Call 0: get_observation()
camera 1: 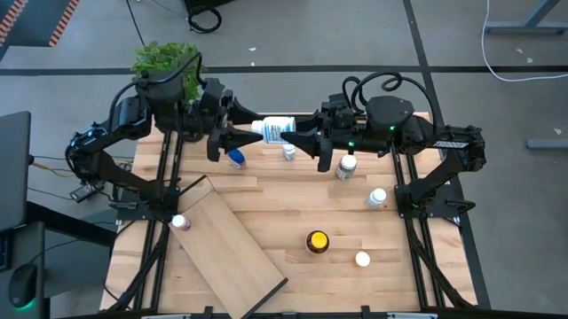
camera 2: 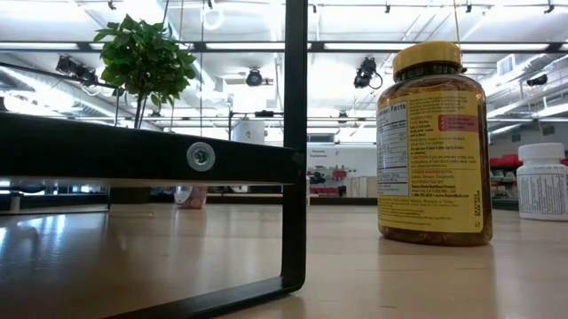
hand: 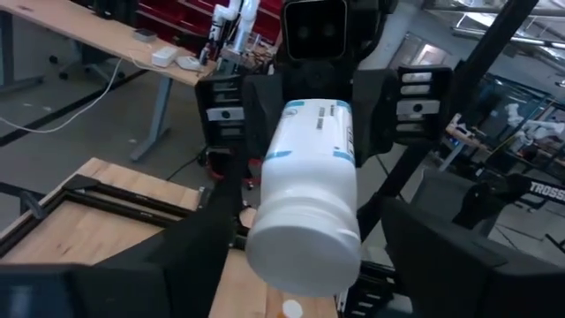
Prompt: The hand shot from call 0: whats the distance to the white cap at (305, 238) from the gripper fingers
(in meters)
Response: 0.020 m.

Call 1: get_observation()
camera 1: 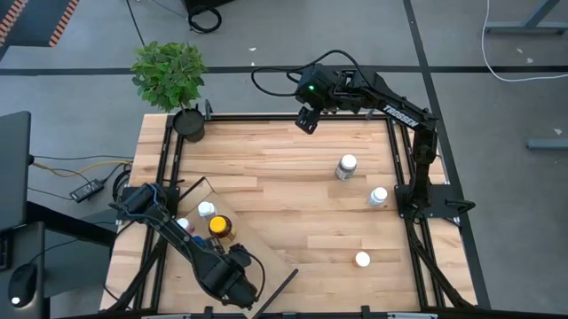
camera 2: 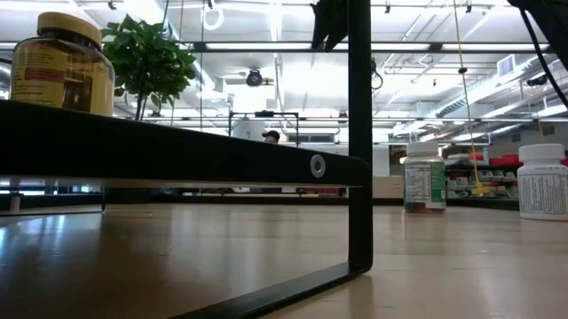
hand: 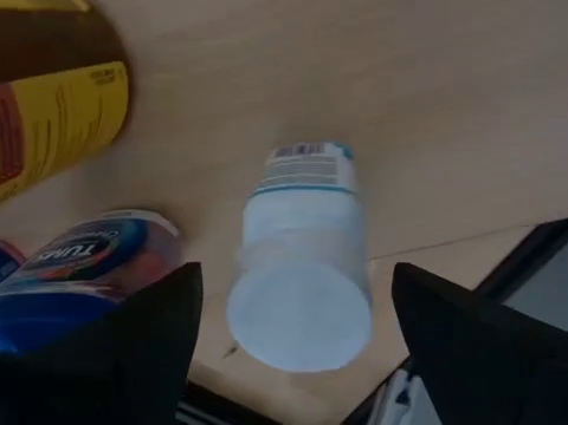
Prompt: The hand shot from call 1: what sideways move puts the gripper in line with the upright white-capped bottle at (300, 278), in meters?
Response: 0.002 m left.

